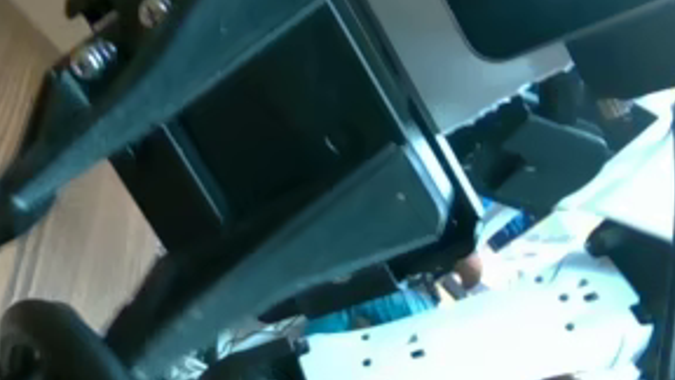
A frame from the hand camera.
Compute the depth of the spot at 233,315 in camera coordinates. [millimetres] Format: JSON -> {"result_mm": 122}
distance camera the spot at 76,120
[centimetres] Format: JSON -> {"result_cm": 11.1}
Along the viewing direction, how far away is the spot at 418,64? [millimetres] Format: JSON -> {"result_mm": 171}
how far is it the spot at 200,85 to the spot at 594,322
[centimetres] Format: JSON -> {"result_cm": 37.9}
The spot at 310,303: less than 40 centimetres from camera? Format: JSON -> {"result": true}
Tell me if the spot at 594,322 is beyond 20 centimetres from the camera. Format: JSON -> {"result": true}
